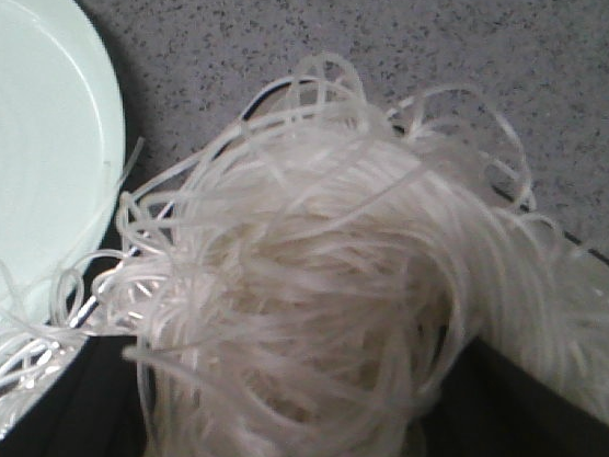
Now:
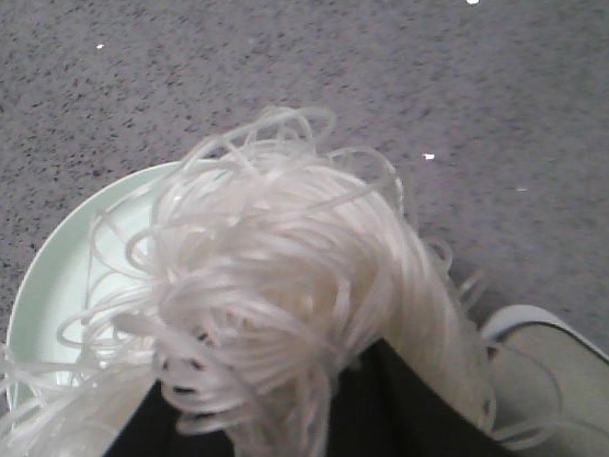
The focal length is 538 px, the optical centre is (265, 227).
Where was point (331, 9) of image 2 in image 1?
out of view
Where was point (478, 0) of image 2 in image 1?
out of view
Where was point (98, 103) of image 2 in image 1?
out of view
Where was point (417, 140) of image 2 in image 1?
out of view
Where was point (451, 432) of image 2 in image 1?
on the gripper
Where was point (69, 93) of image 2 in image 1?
out of view
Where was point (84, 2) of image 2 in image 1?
out of view
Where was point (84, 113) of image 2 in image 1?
out of view
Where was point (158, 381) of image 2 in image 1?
on the gripper
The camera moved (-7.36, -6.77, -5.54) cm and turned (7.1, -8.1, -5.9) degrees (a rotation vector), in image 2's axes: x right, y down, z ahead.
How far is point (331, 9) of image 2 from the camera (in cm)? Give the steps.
Same point in image 1: out of view, so can't triangulate
Depth ~ 34.7 cm
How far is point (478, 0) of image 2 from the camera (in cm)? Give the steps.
Same point in image 1: out of view, so can't triangulate
Depth ~ 33.9 cm
